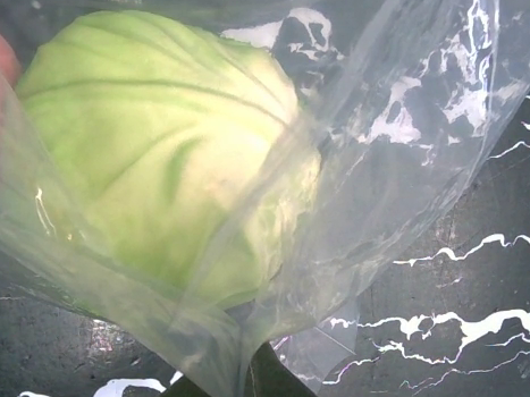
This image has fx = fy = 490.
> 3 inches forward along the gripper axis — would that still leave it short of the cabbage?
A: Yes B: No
B
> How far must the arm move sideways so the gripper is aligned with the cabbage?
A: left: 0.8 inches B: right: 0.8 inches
A
